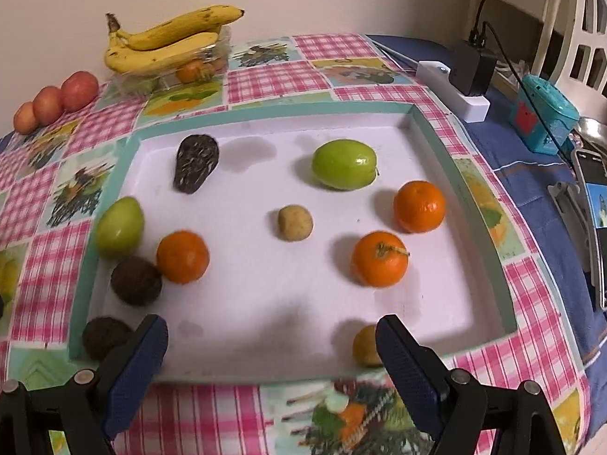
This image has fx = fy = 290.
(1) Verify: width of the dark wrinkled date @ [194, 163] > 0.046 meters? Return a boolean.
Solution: False
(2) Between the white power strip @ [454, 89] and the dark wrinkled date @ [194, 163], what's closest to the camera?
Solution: The dark wrinkled date.
